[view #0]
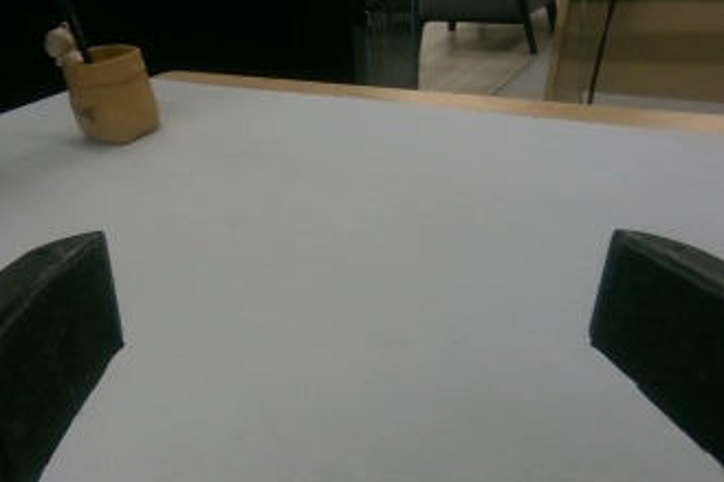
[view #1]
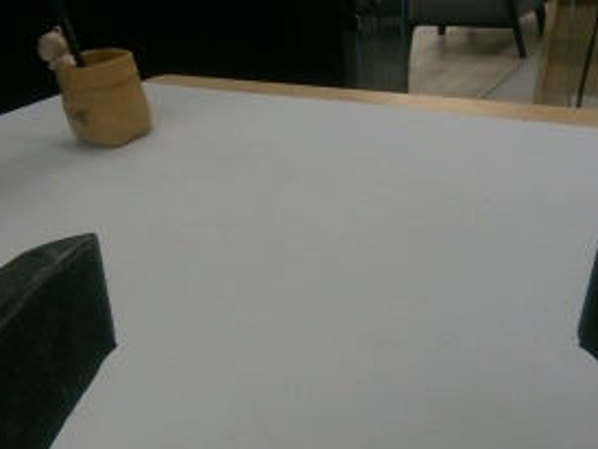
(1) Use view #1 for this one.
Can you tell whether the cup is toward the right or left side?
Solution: left
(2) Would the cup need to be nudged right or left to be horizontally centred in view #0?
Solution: right
